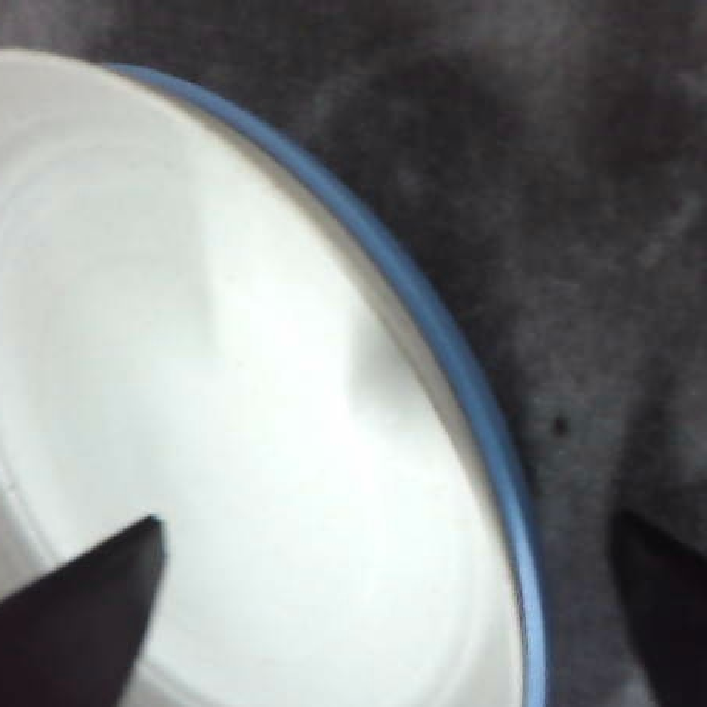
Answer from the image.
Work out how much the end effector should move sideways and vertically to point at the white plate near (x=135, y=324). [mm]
Left 66 mm, up 17 mm

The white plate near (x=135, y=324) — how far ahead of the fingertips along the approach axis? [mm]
69 mm

